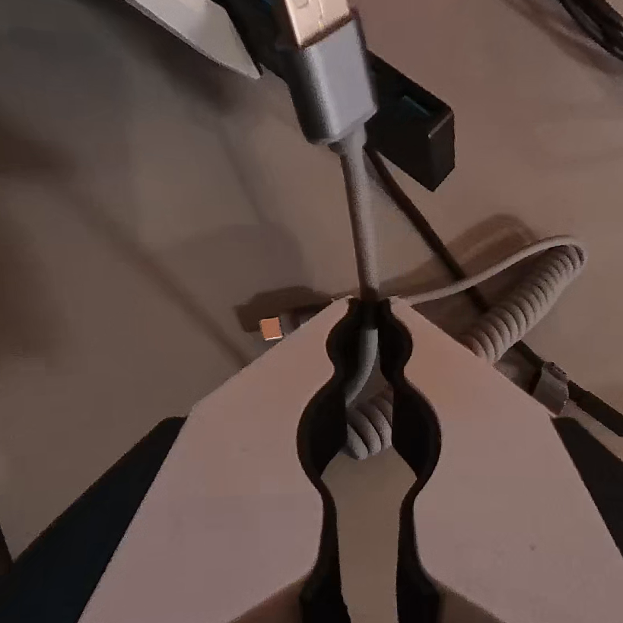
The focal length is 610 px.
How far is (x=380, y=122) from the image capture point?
0.612 ft

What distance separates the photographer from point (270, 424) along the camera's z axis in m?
0.095

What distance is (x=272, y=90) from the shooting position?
0.830 ft

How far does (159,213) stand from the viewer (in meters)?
0.224

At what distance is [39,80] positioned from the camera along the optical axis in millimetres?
228

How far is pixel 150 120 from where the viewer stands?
0.769 ft

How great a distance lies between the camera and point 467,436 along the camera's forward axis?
8.9 centimetres

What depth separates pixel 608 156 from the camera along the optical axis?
11.61 inches
